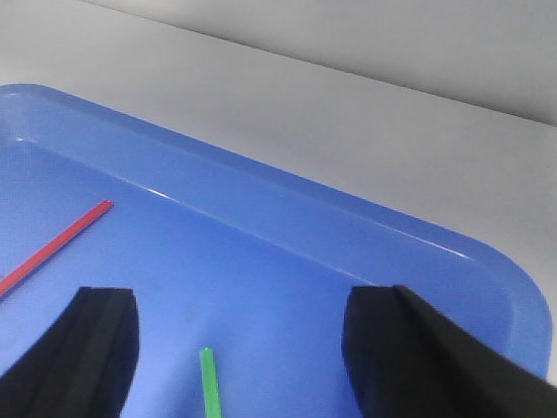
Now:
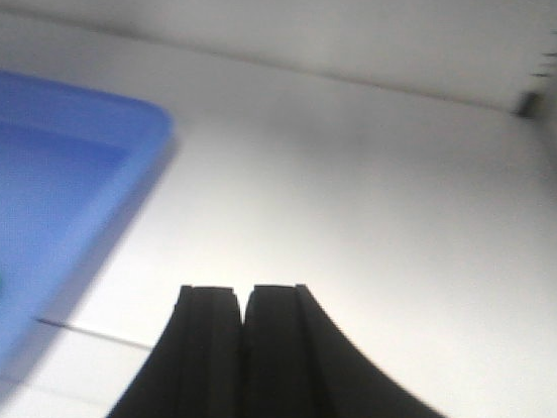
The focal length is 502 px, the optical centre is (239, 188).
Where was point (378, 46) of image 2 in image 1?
out of view
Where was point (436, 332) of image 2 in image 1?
out of view
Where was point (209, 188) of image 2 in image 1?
out of view
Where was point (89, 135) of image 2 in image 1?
hidden
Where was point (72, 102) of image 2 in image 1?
[360, 239]
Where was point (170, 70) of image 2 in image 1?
[470, 161]
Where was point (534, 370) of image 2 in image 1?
out of view
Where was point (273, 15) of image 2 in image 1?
out of view
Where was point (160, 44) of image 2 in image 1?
[445, 113]
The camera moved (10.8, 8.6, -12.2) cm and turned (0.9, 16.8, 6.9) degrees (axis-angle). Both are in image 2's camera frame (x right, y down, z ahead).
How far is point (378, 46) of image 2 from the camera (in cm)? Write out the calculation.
Same point in image 1: out of view, so can't triangulate
Depth by eye ≈ 49.0 cm
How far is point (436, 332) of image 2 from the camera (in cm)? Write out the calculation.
Same point in image 1: out of view, so can't triangulate
Depth by eye ≈ 26.2 cm
